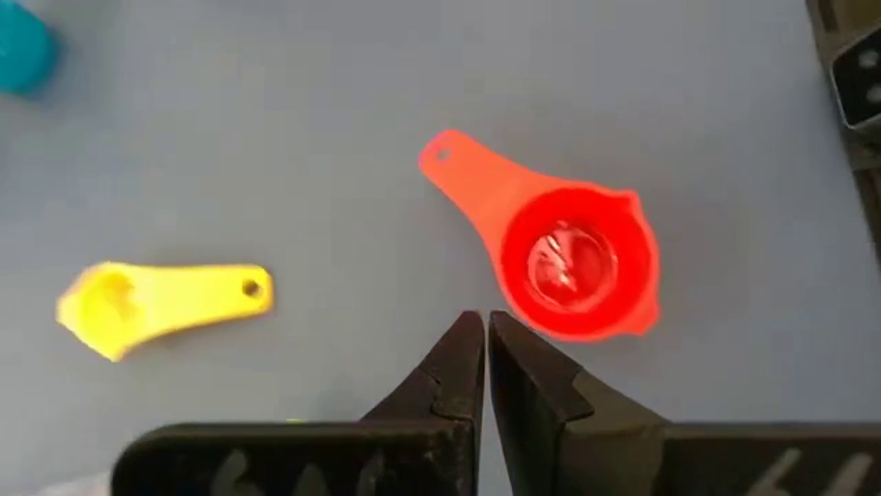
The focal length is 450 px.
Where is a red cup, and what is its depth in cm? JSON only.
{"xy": [565, 229], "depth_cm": 24.4}
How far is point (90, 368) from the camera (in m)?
0.30
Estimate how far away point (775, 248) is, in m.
0.24
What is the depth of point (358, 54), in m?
0.30
